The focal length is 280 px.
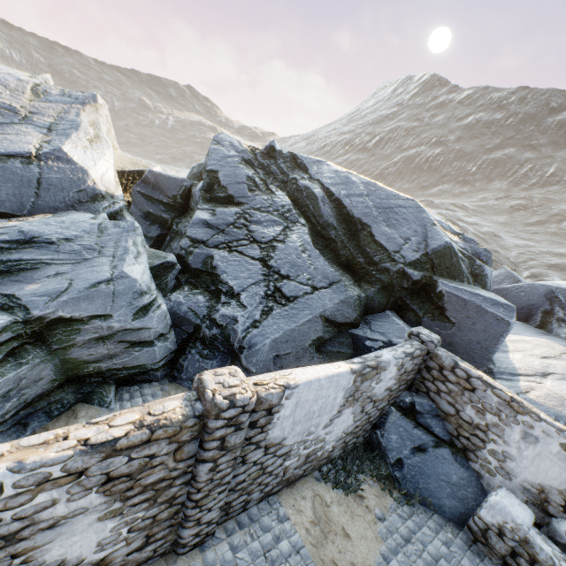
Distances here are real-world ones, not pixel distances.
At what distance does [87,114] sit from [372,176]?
69341mm

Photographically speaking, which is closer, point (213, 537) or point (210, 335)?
point (213, 537)

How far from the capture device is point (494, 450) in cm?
651

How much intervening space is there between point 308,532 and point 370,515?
1.53m

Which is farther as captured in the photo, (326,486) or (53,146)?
(53,146)

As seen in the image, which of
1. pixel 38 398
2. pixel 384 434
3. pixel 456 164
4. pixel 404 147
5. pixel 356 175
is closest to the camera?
pixel 38 398

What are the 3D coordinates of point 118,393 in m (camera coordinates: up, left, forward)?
(-2.79, 4.17, 7.16)

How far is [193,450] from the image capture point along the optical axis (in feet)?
12.5

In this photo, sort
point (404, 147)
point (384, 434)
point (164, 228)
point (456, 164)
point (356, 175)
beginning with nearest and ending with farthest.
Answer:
point (384, 434) < point (356, 175) < point (164, 228) < point (456, 164) < point (404, 147)

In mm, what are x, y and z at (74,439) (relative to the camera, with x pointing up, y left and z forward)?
(-1646, 2183, 2967)

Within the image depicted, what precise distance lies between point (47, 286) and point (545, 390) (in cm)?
1313

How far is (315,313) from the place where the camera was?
780 centimetres

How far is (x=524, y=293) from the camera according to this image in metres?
13.5

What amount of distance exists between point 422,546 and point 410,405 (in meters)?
2.82

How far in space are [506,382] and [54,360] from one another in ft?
38.8

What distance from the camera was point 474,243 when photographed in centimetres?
1286

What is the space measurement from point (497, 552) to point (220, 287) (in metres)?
8.70

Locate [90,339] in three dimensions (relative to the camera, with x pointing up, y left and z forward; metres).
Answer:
(-1.23, 4.23, 6.22)

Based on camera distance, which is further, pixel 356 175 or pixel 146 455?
pixel 356 175

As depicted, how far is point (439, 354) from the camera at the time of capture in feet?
24.0

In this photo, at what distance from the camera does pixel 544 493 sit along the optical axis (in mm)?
5906

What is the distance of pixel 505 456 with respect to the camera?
6367 mm

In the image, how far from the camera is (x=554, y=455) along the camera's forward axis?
5773 mm
